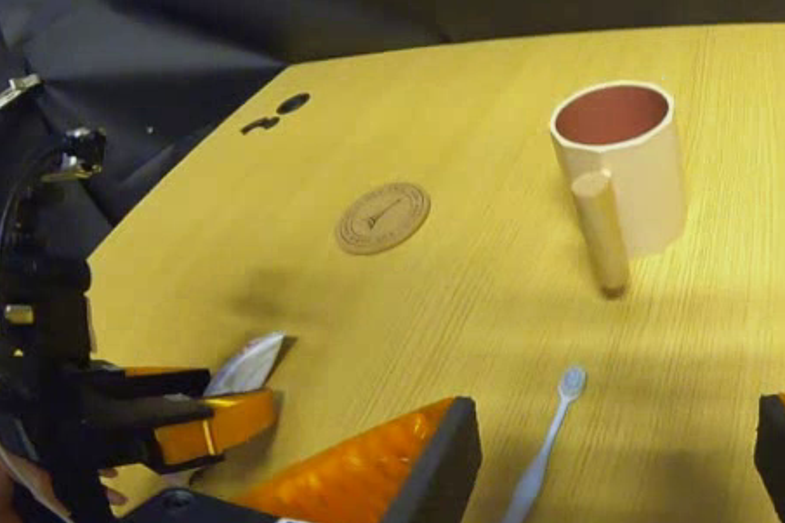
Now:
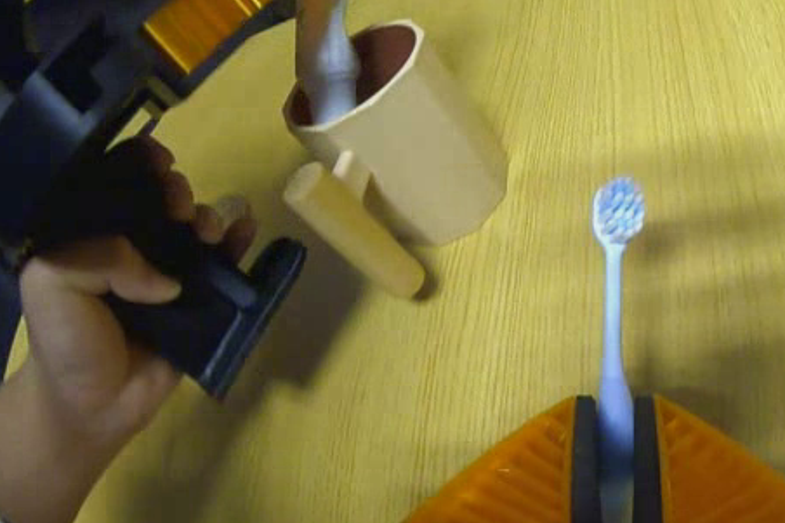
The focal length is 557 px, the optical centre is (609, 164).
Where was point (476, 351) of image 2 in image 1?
[651, 338]
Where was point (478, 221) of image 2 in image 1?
[662, 246]
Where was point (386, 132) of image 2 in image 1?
[632, 164]
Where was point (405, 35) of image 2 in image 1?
[657, 97]
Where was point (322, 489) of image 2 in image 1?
[485, 431]
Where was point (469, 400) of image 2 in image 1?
[641, 372]
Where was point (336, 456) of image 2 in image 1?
[506, 405]
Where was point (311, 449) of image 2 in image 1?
[480, 398]
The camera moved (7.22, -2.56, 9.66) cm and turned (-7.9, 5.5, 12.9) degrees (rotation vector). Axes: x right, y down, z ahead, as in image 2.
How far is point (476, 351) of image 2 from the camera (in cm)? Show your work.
In image 1: (651, 338)
Lens distortion: too large to triangulate
Depth ≈ 22.4 cm
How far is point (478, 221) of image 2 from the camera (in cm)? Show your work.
In image 1: (662, 246)
Lens distortion: too large to triangulate
Depth ≈ 27.2 cm
